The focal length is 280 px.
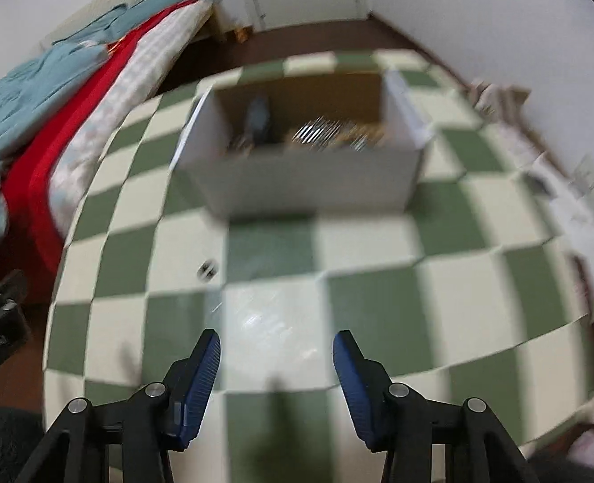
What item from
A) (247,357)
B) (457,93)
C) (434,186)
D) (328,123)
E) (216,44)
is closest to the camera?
(247,357)

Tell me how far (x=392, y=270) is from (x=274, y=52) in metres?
1.743

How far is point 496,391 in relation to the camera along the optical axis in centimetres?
13.8

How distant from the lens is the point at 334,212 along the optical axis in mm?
229

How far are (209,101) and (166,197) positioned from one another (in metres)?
0.111

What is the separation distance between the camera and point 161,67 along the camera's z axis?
63.1 centimetres

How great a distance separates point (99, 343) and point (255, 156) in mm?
217

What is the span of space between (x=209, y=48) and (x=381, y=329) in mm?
2358

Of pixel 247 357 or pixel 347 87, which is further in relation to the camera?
pixel 347 87

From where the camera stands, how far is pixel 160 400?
63 millimetres

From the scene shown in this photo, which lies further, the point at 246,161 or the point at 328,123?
the point at 328,123

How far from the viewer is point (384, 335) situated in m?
0.174

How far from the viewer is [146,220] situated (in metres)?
0.258

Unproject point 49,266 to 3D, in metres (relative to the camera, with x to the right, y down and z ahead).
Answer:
(-0.500, 0.037, 0.390)

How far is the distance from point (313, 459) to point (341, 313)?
10.4 centimetres

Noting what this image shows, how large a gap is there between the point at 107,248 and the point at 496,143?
1.527 ft

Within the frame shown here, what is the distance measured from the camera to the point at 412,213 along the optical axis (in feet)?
0.718

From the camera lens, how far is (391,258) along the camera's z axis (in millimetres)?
202

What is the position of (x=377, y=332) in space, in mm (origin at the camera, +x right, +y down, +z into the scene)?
(56, 61, 176)

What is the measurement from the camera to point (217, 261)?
0.724 ft

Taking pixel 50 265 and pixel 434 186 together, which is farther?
pixel 50 265

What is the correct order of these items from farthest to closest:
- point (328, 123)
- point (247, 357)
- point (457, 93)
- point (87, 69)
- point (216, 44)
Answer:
point (216, 44)
point (87, 69)
point (457, 93)
point (328, 123)
point (247, 357)

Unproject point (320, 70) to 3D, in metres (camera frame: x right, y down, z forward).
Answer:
(0.025, -0.166, 0.230)
